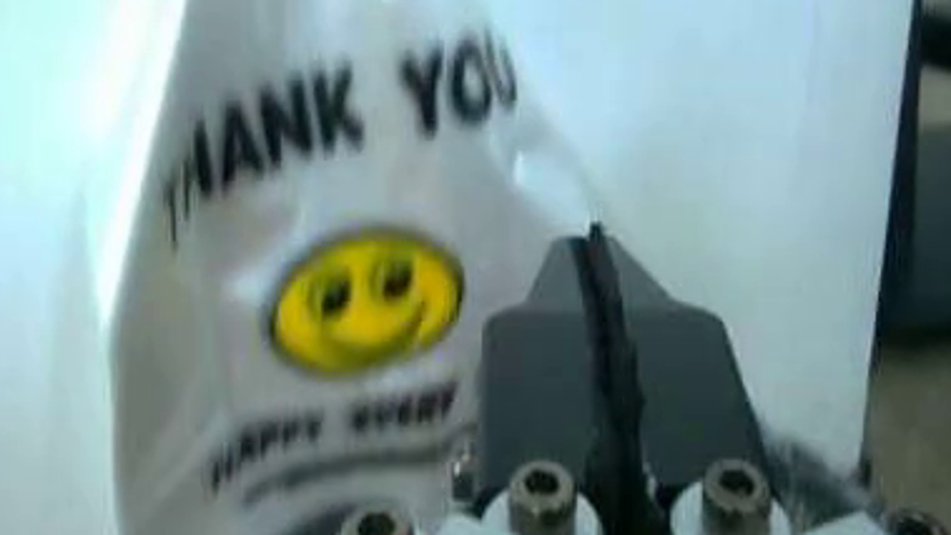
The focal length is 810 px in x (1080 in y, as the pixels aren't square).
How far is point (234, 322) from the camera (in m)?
0.45
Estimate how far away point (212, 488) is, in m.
0.46
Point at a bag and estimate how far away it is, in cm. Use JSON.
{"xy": [357, 192], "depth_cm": 45.3}
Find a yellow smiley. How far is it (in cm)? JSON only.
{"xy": [375, 295], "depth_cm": 46.7}
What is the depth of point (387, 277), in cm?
46.5
